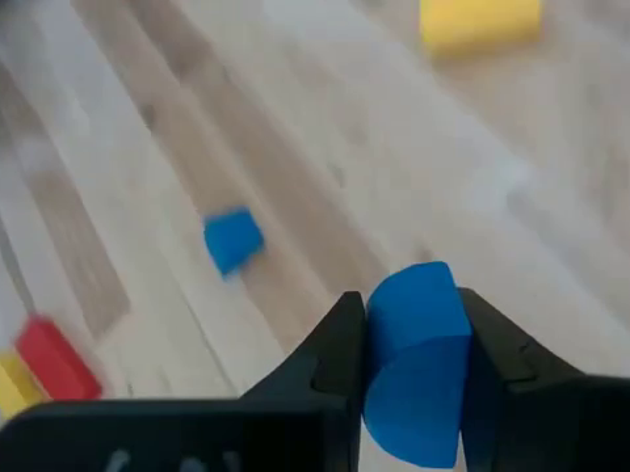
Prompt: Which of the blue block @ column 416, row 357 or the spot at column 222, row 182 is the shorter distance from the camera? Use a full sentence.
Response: Between the spot at column 222, row 182 and the blue block @ column 416, row 357, the nearer to the camera turns out to be the blue block @ column 416, row 357.

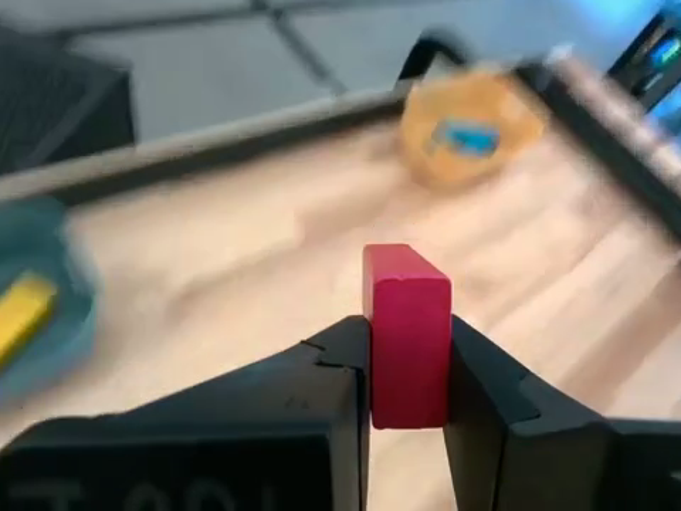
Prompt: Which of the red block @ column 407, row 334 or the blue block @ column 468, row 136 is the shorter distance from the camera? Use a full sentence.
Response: Between the blue block @ column 468, row 136 and the red block @ column 407, row 334, the nearer to the camera turns out to be the red block.

